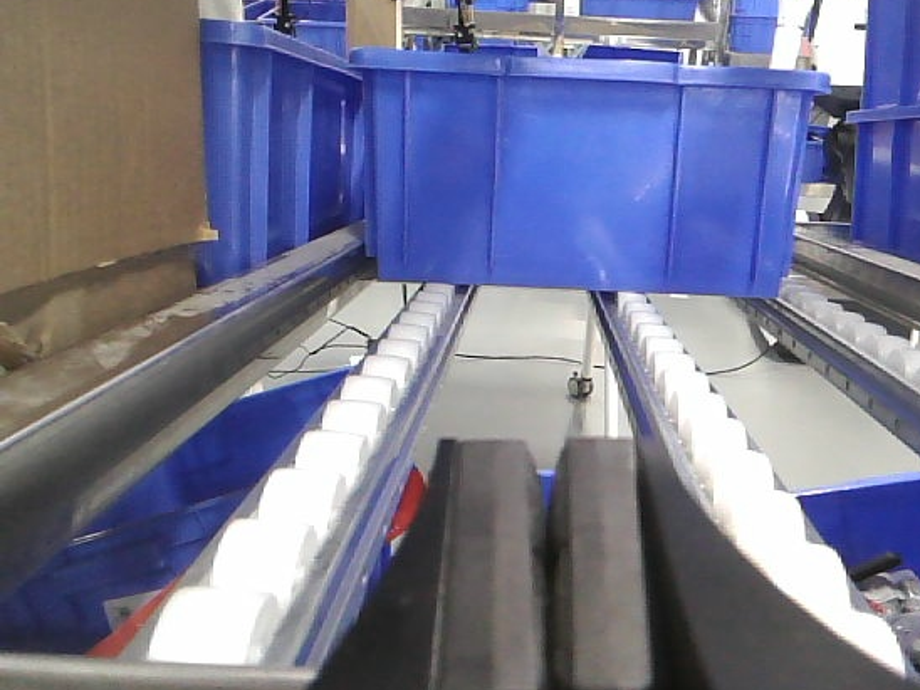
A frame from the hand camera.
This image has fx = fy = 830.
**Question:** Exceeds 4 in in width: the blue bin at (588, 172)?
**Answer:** yes

